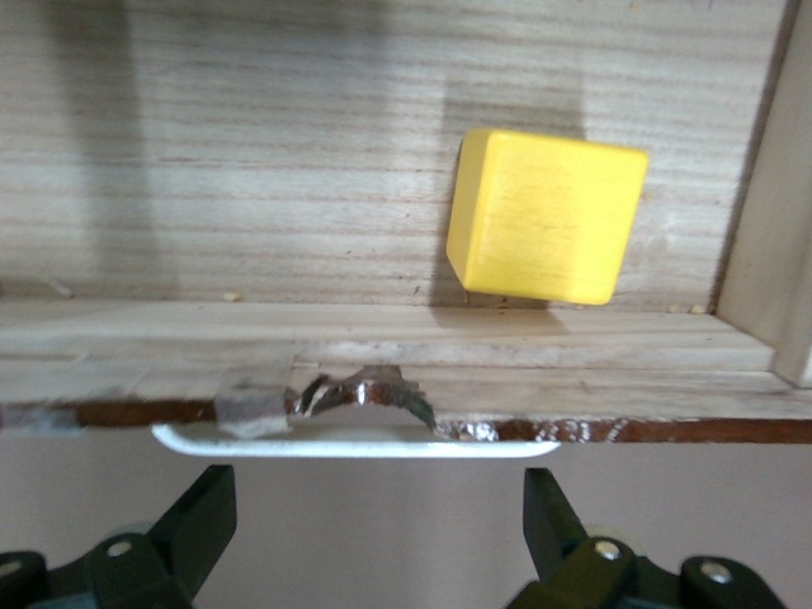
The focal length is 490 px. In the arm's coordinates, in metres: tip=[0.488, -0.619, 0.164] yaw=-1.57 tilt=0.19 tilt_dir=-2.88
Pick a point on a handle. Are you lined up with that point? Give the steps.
Handle: pixel (354, 440)
Where the gripper would land: (380, 404)
Error right in the image ≈ -0.014 m
Error up in the image ≈ -0.023 m
Image right, in the arm's axes = (cos(yaw), sin(yaw)) = (cos(-1.57), sin(-1.57)) = (0.001, -1.000)
Image up, in the arm's axes = (-sin(yaw), cos(yaw)) = (1.000, 0.001)
Move = error right × image right + error up × image up = -0.014 × (0.001, -1.000) + (-0.023) × (1.000, 0.001) = (-0.023, 0.014) m
Target = tip + move = (0.488, -0.619) + (-0.023, 0.014) = (0.465, -0.605) m
Length of the move = √((-0.023)² + 0.014²) = 0.027 m
Lined up (within 0.02 m)? 0.027 ≥ 0.02, so no
